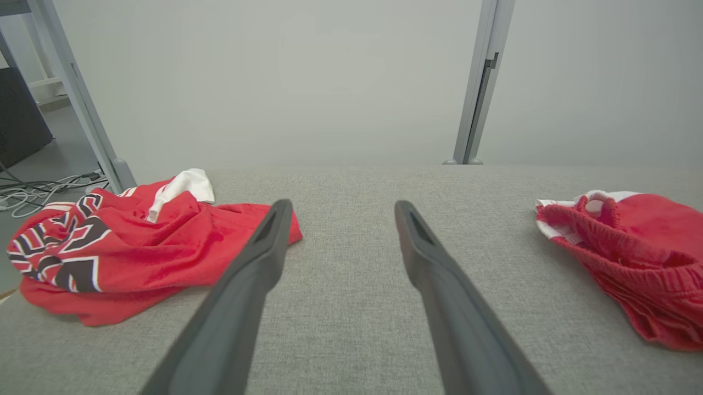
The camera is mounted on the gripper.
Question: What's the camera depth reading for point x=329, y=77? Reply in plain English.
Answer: Point x=329, y=77 is at a depth of 62.3 centimeters.

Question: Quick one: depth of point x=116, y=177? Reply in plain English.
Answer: The photo places point x=116, y=177 at a depth of 91.7 centimeters.

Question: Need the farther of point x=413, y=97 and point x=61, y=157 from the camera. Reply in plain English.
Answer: Of point x=413, y=97 and point x=61, y=157, the one sitting further away is point x=61, y=157.

